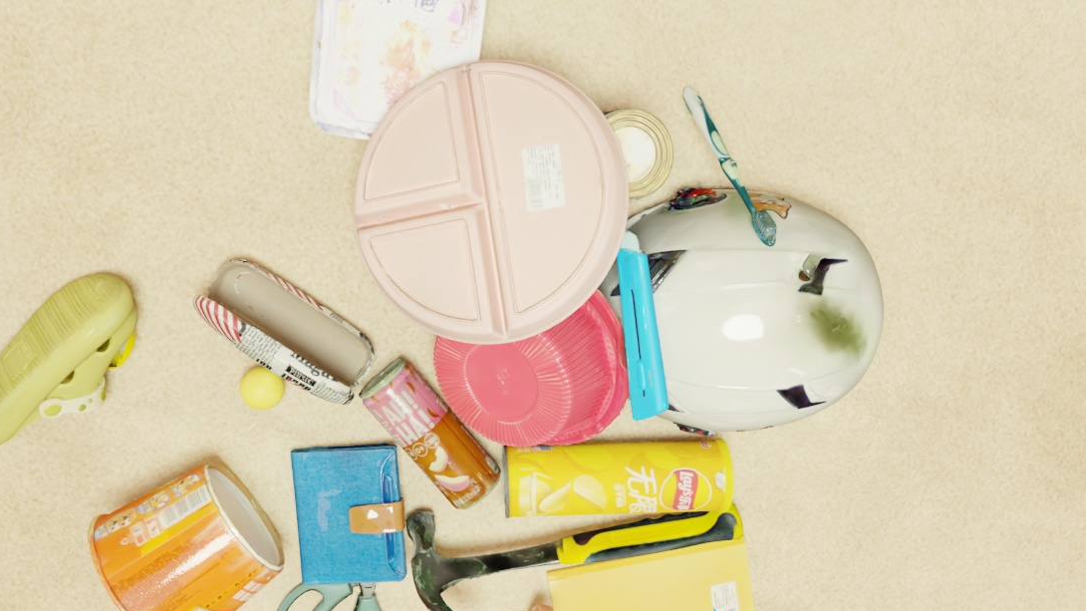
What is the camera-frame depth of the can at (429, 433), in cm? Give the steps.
Opposite edges: (376, 373), (485, 495)
Physical size across the line of sight ≈ 15.2 cm
Size in pixels = √((485 - 376)² + (495 - 373)²) = 164 px
Focal length ≈ 910 px
Distance from the camera = focal length × physical size / size in pixels = 910 × 15.2 / 164 = 84.3 cm
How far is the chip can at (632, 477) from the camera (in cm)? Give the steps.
Opposite edges: (505, 480), (733, 475)
Physical size across the line of sight ≈ 21.7 cm
Size in pixels = √((733 - 505)² + (480 - 475)²) = 228 px
Distance from the camera = focal length × physical size / size in pixels = 910 × 21.7 / 228 = 86.6 cm
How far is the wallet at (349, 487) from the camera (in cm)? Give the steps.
Opposite edges: (348, 445), (348, 583)
Physical size across the line of sight ≈ 13.1 cm
Size in pixels = 583 - 445 = 138 px
Distance from the camera = focal length × physical size / size in pixels = 910 × 13.1 / 138 = 86.4 cm
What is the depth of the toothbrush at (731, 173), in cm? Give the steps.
Opposite edges: (683, 89), (775, 243)
Physical size across the line of sight ≈ 15.2 cm
Size in pixels = √((775 - 683)² + (243 - 89)²) = 179 px
Distance from the camera = focal length × physical size / size in pixels = 910 × 15.2 / 179 = 77.3 cm
